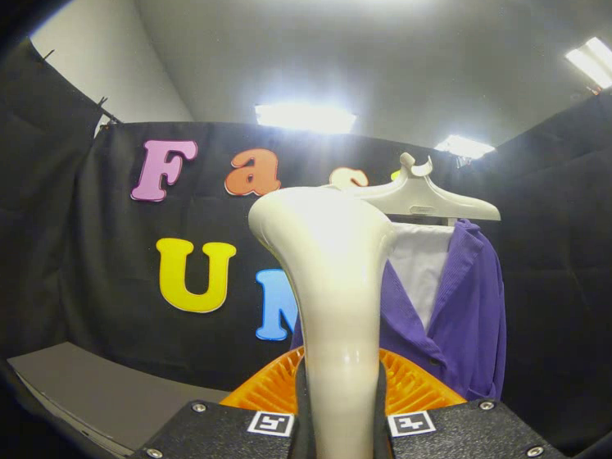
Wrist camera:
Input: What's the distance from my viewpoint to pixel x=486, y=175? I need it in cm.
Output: 101.6 centimeters
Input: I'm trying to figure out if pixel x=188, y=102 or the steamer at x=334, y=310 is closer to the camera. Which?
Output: the steamer at x=334, y=310
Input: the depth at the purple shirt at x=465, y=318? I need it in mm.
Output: 365 millimeters
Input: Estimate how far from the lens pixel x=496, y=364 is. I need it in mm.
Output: 345 millimeters
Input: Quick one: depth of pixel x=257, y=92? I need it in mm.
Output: 2701 millimeters
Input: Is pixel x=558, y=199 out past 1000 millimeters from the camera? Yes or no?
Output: no
